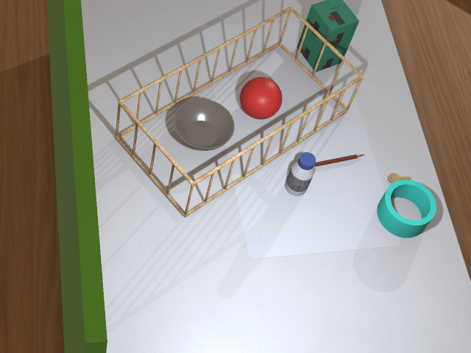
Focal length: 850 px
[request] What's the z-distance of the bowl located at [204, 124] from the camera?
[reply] It's roughly 1.63 meters from the lens.
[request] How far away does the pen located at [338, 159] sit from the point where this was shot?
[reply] 1.63 meters, roughly.
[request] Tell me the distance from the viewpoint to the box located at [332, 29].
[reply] The box located at [332, 29] sits about 1.64 meters away.
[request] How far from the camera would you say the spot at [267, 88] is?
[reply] Around 1.61 meters.
